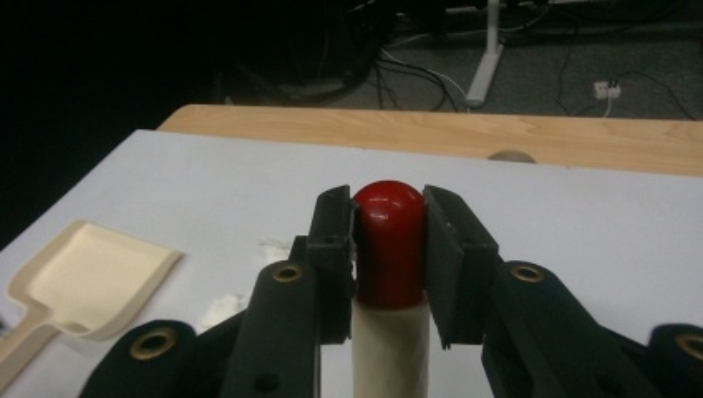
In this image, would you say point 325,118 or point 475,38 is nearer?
point 325,118

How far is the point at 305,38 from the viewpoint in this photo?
1448 millimetres

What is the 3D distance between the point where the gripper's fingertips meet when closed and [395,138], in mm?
337

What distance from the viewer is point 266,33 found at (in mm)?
1430

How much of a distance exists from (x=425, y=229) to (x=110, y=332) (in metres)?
0.337

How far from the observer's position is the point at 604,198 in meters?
0.291

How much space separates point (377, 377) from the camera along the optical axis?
0.099 metres

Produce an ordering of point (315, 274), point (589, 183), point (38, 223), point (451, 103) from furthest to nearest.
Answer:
point (451, 103)
point (38, 223)
point (589, 183)
point (315, 274)

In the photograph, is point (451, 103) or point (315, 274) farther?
point (451, 103)

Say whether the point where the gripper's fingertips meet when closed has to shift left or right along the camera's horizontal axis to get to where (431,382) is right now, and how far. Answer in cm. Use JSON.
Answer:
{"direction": "right", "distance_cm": 4.3}

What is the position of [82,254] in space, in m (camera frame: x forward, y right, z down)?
(0.399, -0.300, 0.062)

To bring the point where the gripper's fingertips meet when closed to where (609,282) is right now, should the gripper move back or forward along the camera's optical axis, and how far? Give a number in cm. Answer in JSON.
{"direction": "forward", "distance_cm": 13.3}

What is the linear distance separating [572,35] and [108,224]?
6.213 ft

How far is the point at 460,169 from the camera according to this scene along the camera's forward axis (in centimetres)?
35.0

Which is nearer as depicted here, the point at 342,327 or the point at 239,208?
the point at 342,327

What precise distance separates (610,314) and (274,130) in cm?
43.0

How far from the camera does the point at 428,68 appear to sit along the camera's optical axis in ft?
5.605

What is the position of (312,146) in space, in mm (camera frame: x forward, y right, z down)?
(432, -46, -62)

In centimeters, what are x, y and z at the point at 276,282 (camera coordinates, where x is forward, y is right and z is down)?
(7.0, -1.5, 1.6)

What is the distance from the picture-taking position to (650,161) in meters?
0.327

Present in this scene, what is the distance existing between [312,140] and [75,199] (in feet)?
1.089

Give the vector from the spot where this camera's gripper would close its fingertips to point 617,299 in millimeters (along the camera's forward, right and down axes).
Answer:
(125, 168, 60)

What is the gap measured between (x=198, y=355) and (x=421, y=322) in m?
0.057

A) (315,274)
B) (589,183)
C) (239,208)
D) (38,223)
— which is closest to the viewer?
(315,274)

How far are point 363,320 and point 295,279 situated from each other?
0.033 metres

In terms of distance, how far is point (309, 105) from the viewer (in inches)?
63.11

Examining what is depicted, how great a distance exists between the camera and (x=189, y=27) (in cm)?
137.3
